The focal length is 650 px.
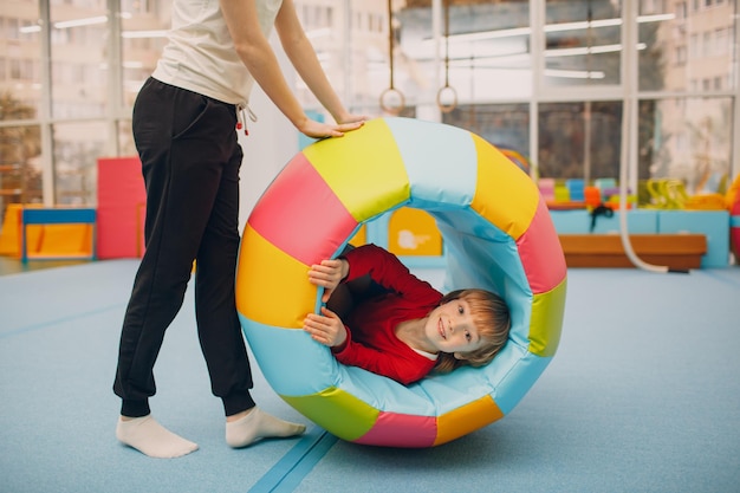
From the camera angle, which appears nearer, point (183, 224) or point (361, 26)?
point (183, 224)

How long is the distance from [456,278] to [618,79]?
19.3 feet

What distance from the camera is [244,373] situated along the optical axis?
5.76 ft

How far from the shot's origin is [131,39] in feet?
28.5

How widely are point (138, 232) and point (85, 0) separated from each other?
12.2ft

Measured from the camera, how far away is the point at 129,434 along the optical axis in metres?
1.73

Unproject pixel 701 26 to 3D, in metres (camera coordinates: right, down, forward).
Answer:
(3.64, -2.41, 7.19)

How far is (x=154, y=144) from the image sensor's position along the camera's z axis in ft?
5.21

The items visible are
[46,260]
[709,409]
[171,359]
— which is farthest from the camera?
[46,260]

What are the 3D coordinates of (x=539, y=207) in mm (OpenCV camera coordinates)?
(451, -104, 1739)

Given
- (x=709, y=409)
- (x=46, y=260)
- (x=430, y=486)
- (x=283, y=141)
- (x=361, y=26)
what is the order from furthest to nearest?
(x=361, y=26), (x=46, y=260), (x=283, y=141), (x=709, y=409), (x=430, y=486)

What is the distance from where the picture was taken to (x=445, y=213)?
2.03 meters

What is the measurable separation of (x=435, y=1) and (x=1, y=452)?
7.11m

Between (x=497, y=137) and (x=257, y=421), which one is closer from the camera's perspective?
(x=257, y=421)

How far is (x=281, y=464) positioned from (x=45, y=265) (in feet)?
18.6

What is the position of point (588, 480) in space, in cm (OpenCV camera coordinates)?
(52, 55, 155)

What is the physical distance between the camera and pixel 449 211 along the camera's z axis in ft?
5.92

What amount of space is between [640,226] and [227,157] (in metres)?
5.25

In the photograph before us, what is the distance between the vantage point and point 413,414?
1.61m

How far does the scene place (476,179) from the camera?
1.61 m

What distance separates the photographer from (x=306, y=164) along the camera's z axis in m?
1.70

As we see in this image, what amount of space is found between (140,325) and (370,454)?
0.69 m

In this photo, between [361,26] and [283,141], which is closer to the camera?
[283,141]
